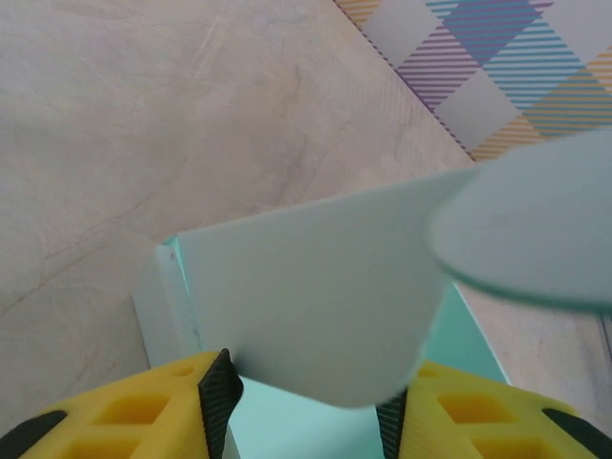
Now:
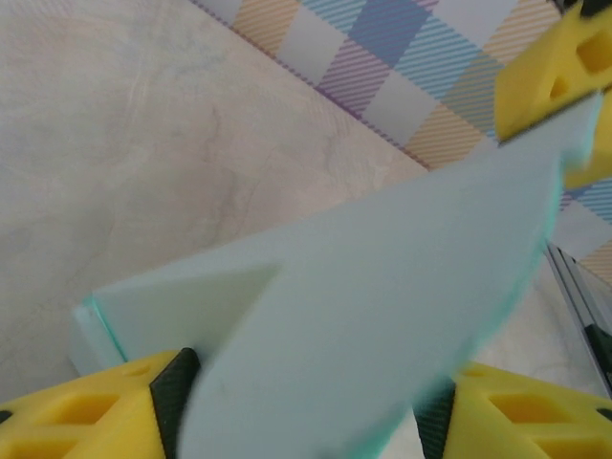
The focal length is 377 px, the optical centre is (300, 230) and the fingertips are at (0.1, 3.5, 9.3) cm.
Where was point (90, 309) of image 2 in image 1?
[171, 250]
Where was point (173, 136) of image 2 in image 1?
[255, 84]
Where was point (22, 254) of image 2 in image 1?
[101, 165]
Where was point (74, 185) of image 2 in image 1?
[156, 109]
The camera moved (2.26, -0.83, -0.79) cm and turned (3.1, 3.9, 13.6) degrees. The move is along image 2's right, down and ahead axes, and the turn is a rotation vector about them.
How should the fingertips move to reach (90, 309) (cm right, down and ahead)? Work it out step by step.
In image 1: (171, 250)
Lens distortion: small
Without the rotation = (171, 250) rotated by (-3.1, -3.9, -13.6) degrees = (152, 305)
Parallax in x = 152 − 90 = 62 px
Pixels from centre = 152 − 300 = -148 px
Depth = (focal length × move right − pixels from centre × move ahead) ÷ parallax = (377 × 2.26 − (-148) × (-0.79)) ÷ 62 = (852.02 − 116.92) ÷ 62 = 735.1 ÷ 62 = 11.9 cm
Right of the camera = (x − centre x) × depth ÷ focal length = (90 − 300) × 11.9 ÷ 377 = -6.6 cm
Down from the camera = (y − centre y) × depth ÷ focal length = (309 − 230) × 11.9 ÷ 377 = 2.5 cm
From the fingertips = (right, down, depth) − fingertips = (-6.6, 2.5, 11.9) − (0.1, 3.5, 9.3) = (-6.7, -1.0, 2.6) cm
Between the fingers? no
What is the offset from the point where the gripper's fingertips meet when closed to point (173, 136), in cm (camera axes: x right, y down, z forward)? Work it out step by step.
In image 1: (255, 84)
Lens distortion: small
Without the rotation = (255, 84) rotated by (-3.1, -3.9, -13.6) degrees = (199, 123)
Parallax in x = 199 − 173 = 26 px
Pixels from centre = 199 − 300 = -101 px
Depth = (focal length × move right − pixels from centre × move ahead) ÷ parallax = (377 × 2.26 − (-101) × (-0.79)) ÷ 26 = (852.02 − 79.79) ÷ 26 = 772.23 ÷ 26 = 29.7 cm
Right of the camera = (x − centre x) × depth ÷ focal length = (173 − 300) × 29.7 ÷ 377 = -10.0 cm
Down from the camera = (y − centre y) × depth ÷ focal length = (136 − 230) × 29.7 ÷ 377 = -7.4 cm
From the fingertips = (right, down, depth) − fingertips = (-10.0, -7.4, 29.7) − (0.1, 3.5, 9.3) = (-10.1, -10.9, 20.4) cm
Between the fingers? no
